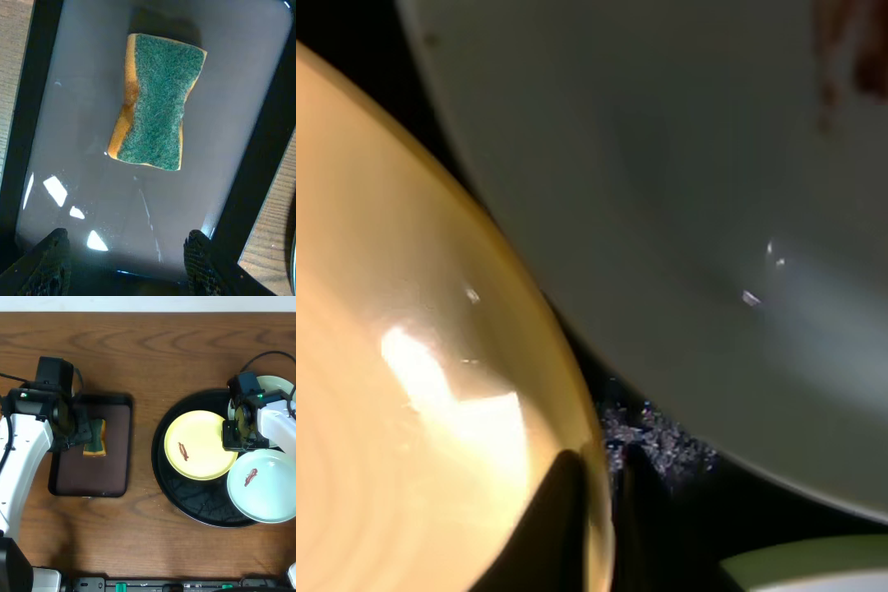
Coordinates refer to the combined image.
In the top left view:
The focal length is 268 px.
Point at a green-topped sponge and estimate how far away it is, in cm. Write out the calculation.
Location: (156, 104)
Edge pixels: (144, 164), (168, 38)
Span in the image = √((168 − 144)² + (164 − 38)²) = 128 px
Physical span ≈ 8.8 cm
Distance from the camera = focal length × physical span ÷ span in the image = 268 × 8.8 ÷ 128 = 18.4 cm
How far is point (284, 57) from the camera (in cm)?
20.8
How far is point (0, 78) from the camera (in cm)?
20.3
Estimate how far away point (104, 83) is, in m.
0.207
